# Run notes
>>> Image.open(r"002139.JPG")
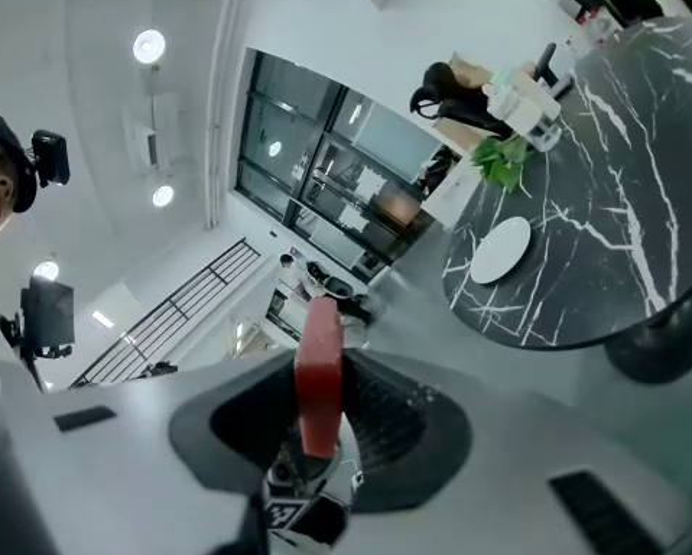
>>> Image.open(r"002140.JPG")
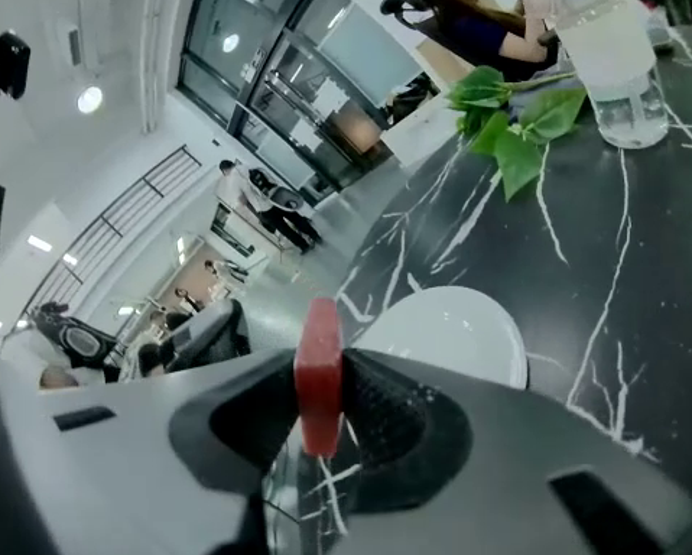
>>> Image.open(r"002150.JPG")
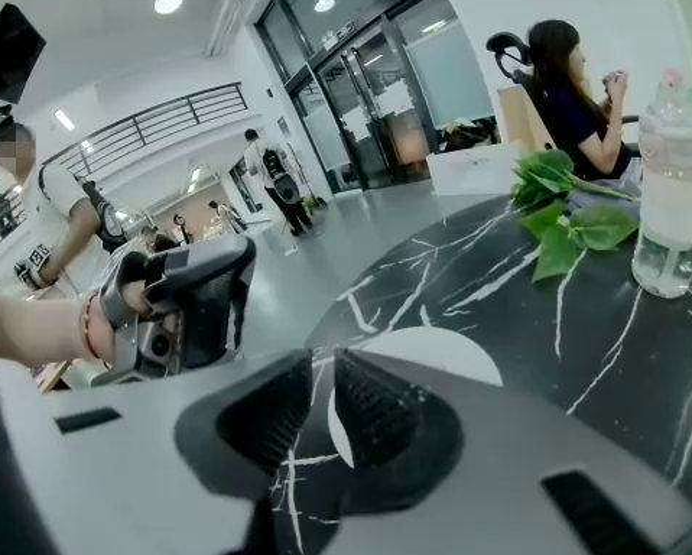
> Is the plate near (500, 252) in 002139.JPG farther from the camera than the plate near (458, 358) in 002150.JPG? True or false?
True
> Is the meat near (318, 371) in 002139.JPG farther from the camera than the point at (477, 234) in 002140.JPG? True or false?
False
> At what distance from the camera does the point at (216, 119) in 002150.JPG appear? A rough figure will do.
Roughly 3.4 m
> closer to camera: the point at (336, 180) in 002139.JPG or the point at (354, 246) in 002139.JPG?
The point at (336, 180) in 002139.JPG
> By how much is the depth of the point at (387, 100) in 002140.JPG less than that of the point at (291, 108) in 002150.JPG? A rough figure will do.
1.4 m
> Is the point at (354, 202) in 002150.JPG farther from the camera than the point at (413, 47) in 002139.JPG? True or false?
True
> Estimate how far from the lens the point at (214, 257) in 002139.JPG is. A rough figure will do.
Roughly 5.1 m
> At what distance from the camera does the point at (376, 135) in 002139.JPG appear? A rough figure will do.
Roughly 3.1 m
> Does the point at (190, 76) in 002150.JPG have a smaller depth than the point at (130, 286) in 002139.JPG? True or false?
True
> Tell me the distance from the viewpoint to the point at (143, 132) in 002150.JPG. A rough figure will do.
Roughly 2.7 m
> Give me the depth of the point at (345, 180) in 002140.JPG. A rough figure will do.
Roughly 3.9 m
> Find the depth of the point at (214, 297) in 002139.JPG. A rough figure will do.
Roughly 4.5 m
